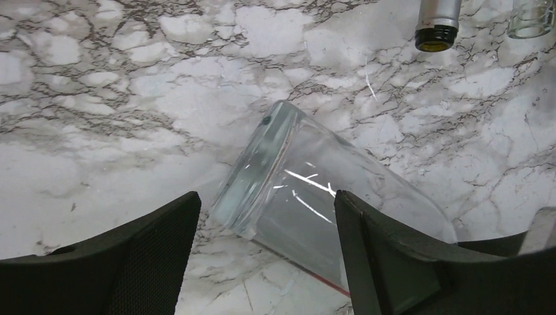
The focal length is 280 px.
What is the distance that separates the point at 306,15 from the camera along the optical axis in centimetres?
24.0

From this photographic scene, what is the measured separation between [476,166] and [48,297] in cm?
33.5

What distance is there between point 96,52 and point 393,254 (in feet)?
0.79

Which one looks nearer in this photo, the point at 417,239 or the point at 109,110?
the point at 417,239

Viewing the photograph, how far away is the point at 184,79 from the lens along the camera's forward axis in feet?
0.74

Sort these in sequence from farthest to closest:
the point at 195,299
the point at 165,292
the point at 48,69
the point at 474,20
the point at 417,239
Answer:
the point at 474,20
the point at 195,299
the point at 48,69
the point at 165,292
the point at 417,239

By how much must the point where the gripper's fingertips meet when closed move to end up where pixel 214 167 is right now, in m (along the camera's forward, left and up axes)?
(0.085, 0.047, 0.013)

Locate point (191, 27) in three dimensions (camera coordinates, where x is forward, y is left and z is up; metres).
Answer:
(0.223, 0.070, 0.105)

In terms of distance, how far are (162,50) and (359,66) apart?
16.5 centimetres

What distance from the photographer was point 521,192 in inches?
11.73

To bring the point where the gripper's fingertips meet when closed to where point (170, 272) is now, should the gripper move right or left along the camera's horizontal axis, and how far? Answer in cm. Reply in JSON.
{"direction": "left", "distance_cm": 3.5}

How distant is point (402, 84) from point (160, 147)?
220 mm

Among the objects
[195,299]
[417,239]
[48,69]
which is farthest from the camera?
[195,299]

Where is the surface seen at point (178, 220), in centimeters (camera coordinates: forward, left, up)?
(11.7, 4.2, -2.5)

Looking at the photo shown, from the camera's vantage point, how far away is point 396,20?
256 millimetres

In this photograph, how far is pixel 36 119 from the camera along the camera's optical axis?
206 mm

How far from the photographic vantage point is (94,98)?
213mm

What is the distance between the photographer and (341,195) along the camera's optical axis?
0.14m

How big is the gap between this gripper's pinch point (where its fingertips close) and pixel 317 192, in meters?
0.08

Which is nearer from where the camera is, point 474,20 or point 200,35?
point 200,35

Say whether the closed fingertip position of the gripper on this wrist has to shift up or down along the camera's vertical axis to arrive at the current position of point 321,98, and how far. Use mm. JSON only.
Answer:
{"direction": "up", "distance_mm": 73}

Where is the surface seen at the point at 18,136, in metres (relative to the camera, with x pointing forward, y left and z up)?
(0.205, 0.192, 0.018)

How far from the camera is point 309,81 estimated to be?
0.802 ft

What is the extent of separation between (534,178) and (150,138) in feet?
1.25

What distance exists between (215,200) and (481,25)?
30.1 centimetres

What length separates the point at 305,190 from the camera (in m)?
0.21

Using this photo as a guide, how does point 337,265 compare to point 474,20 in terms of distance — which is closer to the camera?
point 337,265
